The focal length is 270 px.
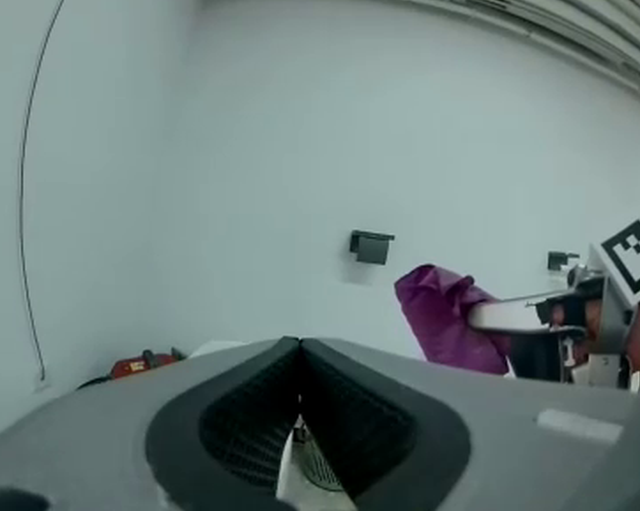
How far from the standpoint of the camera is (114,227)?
3.139 ft

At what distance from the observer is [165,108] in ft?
3.636

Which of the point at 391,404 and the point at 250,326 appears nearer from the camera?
the point at 391,404

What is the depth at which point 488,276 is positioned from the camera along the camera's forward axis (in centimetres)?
128.2

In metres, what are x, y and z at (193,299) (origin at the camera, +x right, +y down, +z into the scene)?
(-0.622, 0.234, 1.250)

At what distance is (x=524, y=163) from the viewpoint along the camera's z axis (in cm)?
125.1

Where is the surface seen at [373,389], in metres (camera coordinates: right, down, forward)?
(0.016, 0.041, 0.078)

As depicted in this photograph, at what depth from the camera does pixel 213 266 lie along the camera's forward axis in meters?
1.242

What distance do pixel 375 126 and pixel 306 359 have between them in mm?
1329

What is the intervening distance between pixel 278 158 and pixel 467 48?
1.335 metres

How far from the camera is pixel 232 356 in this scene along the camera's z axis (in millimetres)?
99

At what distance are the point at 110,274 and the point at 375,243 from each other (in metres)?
1.176

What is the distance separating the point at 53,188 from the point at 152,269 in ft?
2.241

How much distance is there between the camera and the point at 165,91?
1061mm

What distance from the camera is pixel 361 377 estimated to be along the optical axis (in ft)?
0.283

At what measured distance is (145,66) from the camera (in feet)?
2.818

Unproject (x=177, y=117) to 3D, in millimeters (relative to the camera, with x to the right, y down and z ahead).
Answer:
(-762, -722, 1180)

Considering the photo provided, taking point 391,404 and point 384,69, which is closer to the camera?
point 391,404

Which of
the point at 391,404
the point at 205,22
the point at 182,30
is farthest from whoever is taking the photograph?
the point at 205,22

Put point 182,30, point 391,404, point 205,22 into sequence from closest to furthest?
1. point 391,404
2. point 182,30
3. point 205,22

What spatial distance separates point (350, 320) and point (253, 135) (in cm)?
102.6

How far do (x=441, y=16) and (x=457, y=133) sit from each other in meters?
0.823
